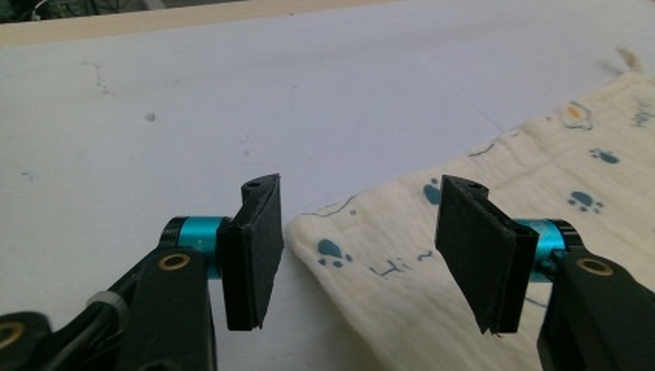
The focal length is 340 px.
i need the depth for the point at column 303, row 42
(in cm) Round it.
Answer:
Close to 25cm.
Camera-to-point at column 206, row 119 range? (in cm) Round it.
Answer:
Roughly 19cm from the viewpoint.
From where the camera sits, does the point at column 278, row 99 lie nearer than the point at column 371, row 223? Answer yes or no.
Answer:
No.
Pick the nearer of the point at column 183, row 101 and the point at column 215, row 167.
Answer:
The point at column 215, row 167 is closer.
